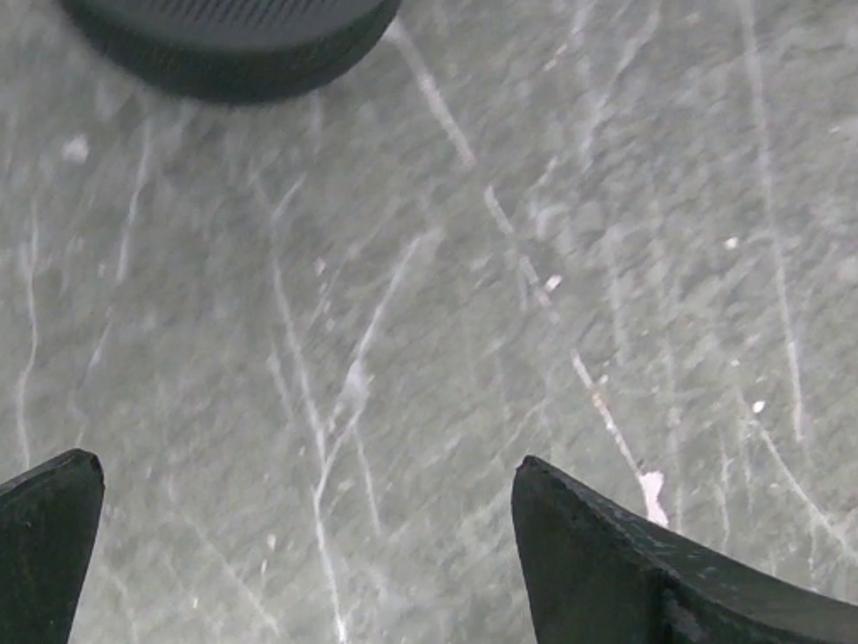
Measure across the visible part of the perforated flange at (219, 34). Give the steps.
Actual size: about 14.9 cm
Opposite edges: (85, 34), (380, 34)
Size in the image = 380 - 85 = 295 px
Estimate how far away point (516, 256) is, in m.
0.401
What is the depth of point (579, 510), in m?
0.109
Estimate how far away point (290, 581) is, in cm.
38.0
